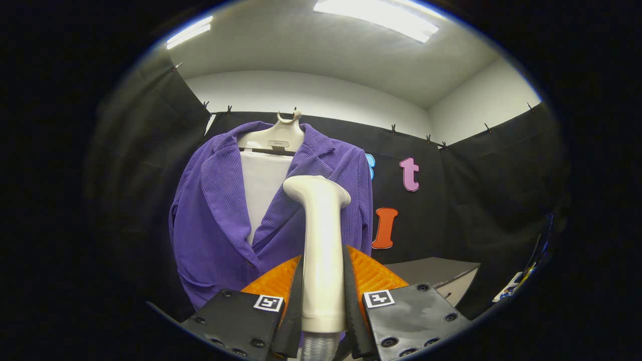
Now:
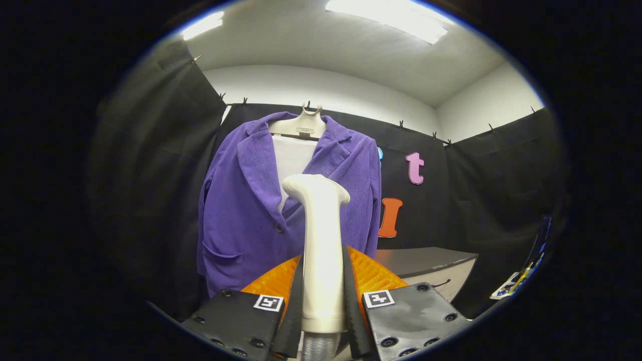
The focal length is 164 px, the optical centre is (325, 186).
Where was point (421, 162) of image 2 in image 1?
[416, 168]
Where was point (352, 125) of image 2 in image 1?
[341, 131]
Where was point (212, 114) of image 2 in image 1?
[195, 124]
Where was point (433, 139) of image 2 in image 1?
[427, 142]
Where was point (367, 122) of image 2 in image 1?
[358, 127]
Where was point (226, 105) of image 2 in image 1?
[211, 114]
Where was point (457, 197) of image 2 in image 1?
[454, 202]
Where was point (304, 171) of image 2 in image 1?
[275, 196]
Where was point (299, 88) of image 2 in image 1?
[286, 94]
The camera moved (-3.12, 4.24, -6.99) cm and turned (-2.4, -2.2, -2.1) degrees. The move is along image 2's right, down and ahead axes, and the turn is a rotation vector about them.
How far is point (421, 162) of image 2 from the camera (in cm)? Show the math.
Same point in image 1: (416, 168)
Lens distortion: too large to triangulate
Depth ~ 117.2 cm
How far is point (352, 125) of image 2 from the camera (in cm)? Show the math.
Same point in image 1: (341, 131)
Lens distortion: too large to triangulate
Depth ~ 120.3 cm
